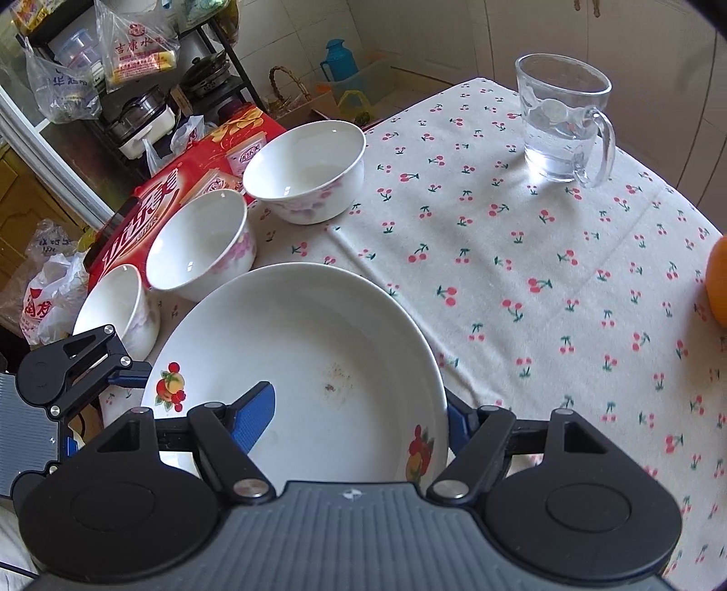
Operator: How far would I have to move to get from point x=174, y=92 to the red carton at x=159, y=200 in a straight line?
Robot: 828 millimeters
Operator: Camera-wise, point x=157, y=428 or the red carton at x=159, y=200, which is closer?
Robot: point x=157, y=428
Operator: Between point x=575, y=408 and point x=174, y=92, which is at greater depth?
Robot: point x=174, y=92
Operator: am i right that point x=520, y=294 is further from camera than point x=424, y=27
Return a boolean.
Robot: false
